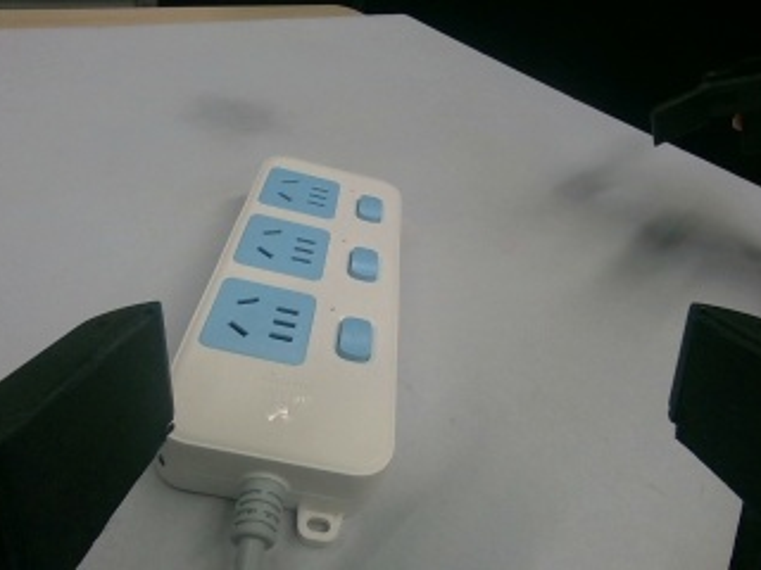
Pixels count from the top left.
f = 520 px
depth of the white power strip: 16.5 centimeters
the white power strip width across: 7.4 centimeters
